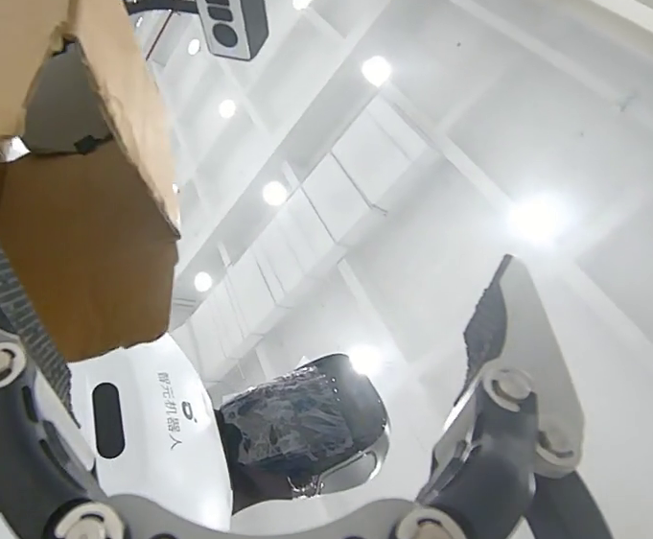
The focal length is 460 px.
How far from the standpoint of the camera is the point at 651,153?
4.87 metres

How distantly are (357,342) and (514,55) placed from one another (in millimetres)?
3982

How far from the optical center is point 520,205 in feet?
18.00

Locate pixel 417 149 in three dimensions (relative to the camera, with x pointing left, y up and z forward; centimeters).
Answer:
(-115.9, 154.0, 600.7)

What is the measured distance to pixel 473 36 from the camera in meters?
5.83

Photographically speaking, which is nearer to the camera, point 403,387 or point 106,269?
point 106,269

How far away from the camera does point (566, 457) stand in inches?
3.33

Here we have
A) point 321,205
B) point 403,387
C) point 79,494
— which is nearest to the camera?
point 79,494

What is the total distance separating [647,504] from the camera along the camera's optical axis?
4735 mm

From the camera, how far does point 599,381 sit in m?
5.02

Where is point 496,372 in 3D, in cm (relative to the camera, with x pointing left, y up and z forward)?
(-3.1, -1.9, 9.2)

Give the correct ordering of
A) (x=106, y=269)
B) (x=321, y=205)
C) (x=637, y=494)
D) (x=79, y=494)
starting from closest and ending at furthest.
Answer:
1. (x=79, y=494)
2. (x=106, y=269)
3. (x=637, y=494)
4. (x=321, y=205)

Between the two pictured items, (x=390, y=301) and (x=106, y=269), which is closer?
(x=106, y=269)

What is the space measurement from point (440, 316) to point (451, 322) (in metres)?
0.14

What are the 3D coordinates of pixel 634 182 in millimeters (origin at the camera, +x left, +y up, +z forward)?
(-3079, 878, 4933)

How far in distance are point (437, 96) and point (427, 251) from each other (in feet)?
6.66

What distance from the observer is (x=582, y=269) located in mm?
5138

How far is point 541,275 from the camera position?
210.72 inches

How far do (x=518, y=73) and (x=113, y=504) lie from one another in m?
6.38

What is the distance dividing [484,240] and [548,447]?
19.171 ft

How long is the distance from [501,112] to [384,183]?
1.59 meters

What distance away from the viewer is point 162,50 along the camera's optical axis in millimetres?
7945

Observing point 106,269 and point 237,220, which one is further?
point 237,220
